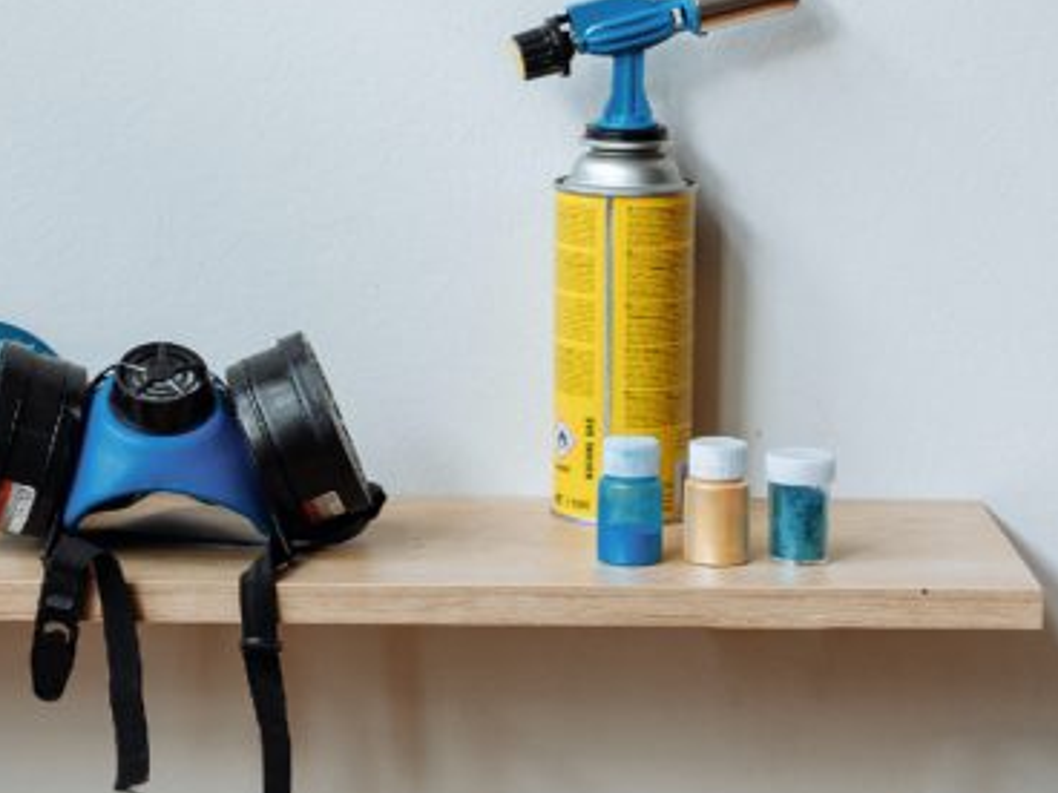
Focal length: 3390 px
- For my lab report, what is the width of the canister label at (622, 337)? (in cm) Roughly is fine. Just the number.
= 7
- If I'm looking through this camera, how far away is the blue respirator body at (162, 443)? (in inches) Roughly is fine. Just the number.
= 62
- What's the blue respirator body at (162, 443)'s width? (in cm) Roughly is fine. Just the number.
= 8
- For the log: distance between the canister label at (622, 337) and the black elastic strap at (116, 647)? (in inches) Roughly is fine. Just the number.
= 11
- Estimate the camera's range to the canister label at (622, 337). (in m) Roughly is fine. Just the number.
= 1.60
